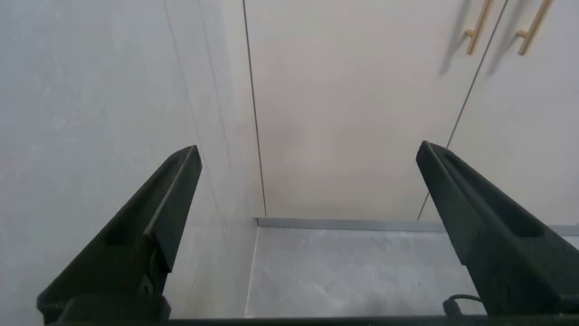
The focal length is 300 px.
distance from camera to the surface at (566, 125) (m)? Format: JSON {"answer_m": 0.586}
distance from camera to the surface at (416, 225) (m)? Format: JSON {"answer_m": 0.867}
distance from camera to the surface at (404, 163) (m)? Format: JSON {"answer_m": 0.657}
distance from camera to the surface at (130, 85) (m)? Format: JSON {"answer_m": 0.214}
